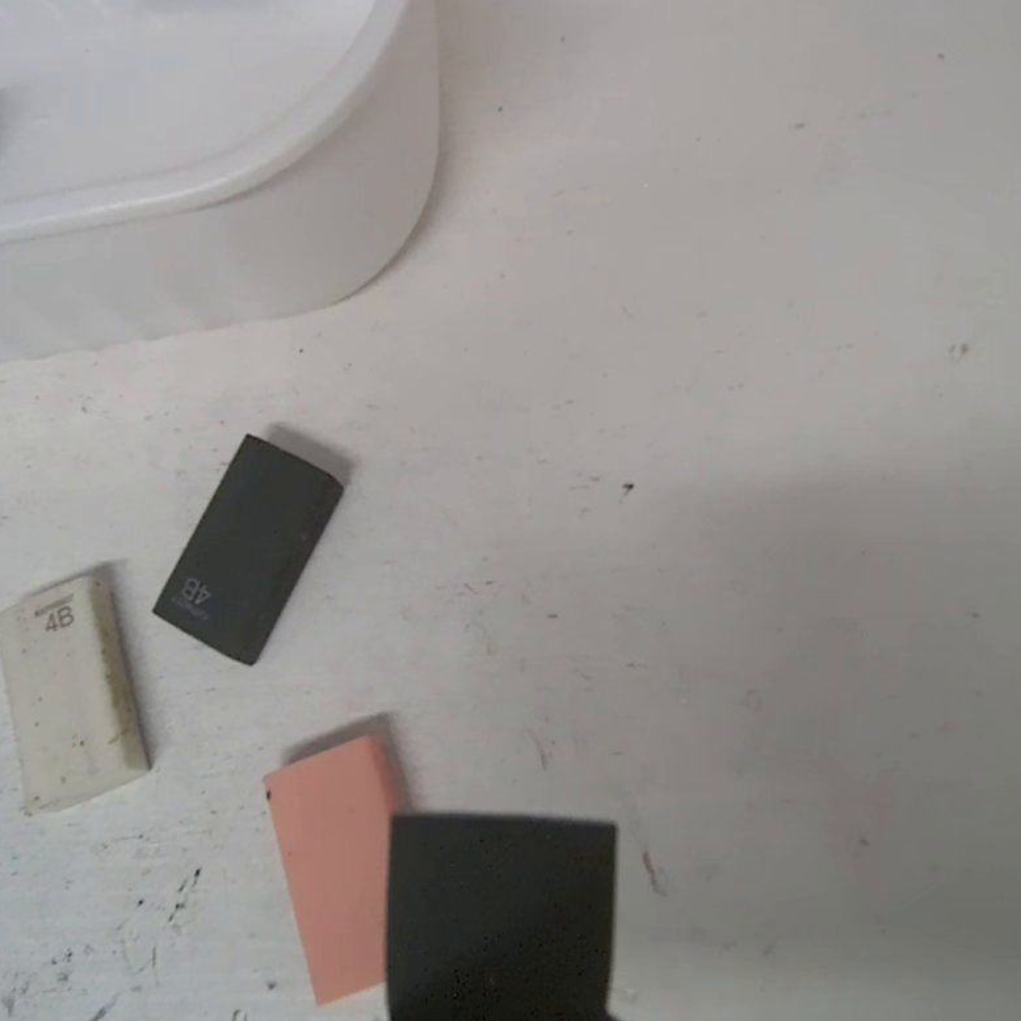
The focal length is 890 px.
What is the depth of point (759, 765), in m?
0.180
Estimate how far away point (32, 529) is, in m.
0.222
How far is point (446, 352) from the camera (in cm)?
21.4
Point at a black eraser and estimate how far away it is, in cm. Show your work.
Position in the image: (276, 498)
Endpoints: (202, 641), (296, 456)
Size in the image = sqrt((296 - 202)^2 + (641 - 456)^2) = 208 px
Actual size: about 4.4 cm
Depth = focal length * actual size / size in the image = 890 * 4.4 / 208 = 18.8 cm
